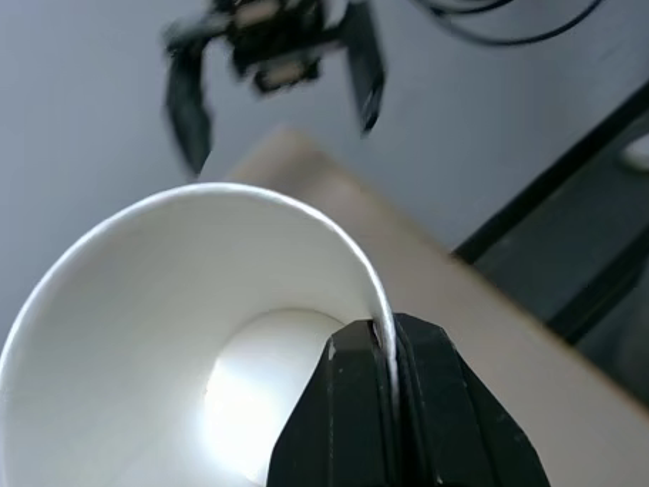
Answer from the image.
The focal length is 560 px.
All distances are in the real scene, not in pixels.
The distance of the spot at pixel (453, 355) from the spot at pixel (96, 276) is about 6 cm.
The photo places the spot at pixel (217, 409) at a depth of 15 cm.
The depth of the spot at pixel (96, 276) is 10 cm.
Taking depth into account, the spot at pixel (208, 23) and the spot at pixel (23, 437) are 23 cm apart.
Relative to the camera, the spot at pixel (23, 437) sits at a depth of 9 cm.
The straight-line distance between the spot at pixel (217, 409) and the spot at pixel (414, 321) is 9 cm.
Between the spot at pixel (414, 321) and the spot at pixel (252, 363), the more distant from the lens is the spot at pixel (252, 363).
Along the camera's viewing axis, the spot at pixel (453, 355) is 8 cm out.
